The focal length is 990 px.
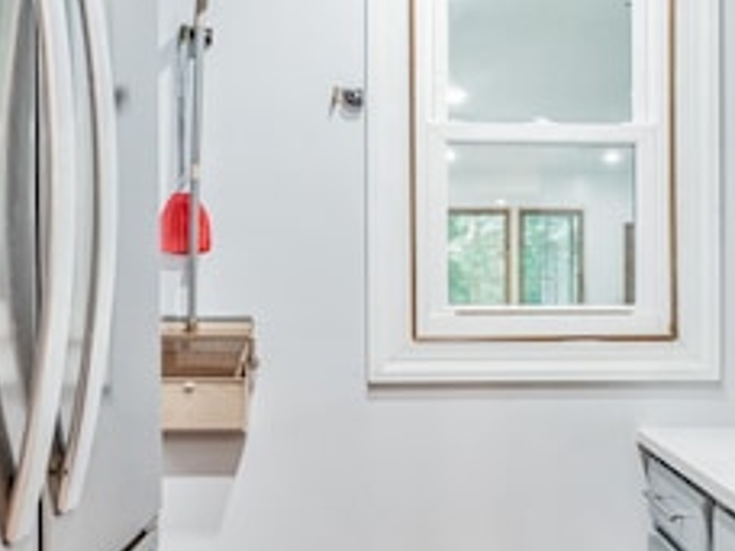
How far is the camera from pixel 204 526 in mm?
2217

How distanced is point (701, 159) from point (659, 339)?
421 millimetres

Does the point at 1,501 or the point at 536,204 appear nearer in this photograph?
the point at 1,501

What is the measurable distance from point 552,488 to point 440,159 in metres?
0.79

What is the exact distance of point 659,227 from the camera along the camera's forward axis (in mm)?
2236

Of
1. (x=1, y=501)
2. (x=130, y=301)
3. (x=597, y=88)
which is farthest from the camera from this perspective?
(x=597, y=88)

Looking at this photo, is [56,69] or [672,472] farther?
[672,472]

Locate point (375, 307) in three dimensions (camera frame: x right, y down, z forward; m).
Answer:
(0.03, 0.07, 2.20)

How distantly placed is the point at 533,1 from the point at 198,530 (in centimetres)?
144

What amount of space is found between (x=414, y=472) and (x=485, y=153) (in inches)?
29.7

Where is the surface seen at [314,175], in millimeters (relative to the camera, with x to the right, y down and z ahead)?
(-107, -219, 2222)

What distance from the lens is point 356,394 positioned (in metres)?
2.21

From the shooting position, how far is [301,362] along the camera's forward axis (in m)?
2.21

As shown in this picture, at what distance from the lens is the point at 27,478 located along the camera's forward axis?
2.95 feet

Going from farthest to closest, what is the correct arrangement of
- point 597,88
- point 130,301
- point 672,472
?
1. point 597,88
2. point 672,472
3. point 130,301

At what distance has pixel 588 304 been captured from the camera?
2276 millimetres

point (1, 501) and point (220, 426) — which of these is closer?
point (1, 501)

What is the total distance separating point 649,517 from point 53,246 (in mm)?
1629

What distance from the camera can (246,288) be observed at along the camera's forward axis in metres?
2.22

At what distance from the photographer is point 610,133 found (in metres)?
2.25

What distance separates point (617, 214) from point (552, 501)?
2.25ft

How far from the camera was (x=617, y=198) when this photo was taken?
90.1 inches

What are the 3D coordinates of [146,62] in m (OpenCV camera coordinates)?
(-0.29, -0.28, 1.38)
